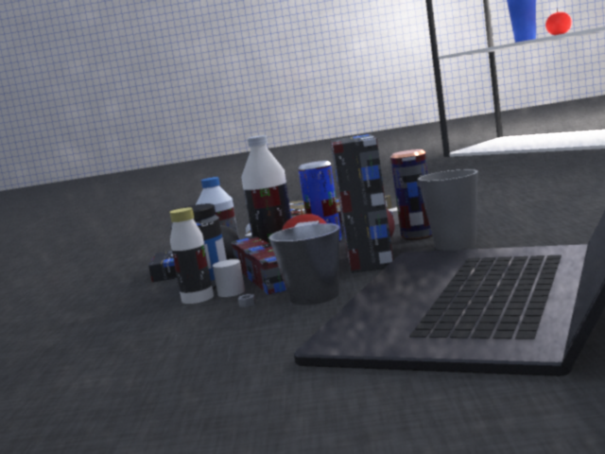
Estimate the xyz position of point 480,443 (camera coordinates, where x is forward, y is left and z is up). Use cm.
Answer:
(47.3, -12.1, -14.6)

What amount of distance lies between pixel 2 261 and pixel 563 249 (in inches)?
44.70

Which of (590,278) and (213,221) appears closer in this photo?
(590,278)

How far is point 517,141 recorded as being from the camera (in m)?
2.041

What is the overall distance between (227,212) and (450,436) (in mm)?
733

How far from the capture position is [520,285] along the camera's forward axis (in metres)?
0.745

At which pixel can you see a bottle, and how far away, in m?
(265, 191), 1.067 m

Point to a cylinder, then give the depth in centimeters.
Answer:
[229, 278], 91.8 centimeters

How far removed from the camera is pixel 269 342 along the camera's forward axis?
28.57 inches

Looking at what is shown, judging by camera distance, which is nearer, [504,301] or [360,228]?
[504,301]

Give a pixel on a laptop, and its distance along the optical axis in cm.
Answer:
(506, 287), 74.6 cm

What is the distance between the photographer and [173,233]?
908mm

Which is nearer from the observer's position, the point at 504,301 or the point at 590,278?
the point at 590,278

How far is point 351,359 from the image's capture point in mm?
625

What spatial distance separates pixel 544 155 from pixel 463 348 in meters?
1.255

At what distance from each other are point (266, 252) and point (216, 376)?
31.5 cm

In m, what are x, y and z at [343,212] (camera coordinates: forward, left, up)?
(0.925, -0.055, 0.020)

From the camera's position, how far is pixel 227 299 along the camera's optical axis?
0.912 m

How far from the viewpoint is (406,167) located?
1.047 metres

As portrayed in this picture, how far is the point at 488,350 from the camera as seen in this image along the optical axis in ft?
1.943
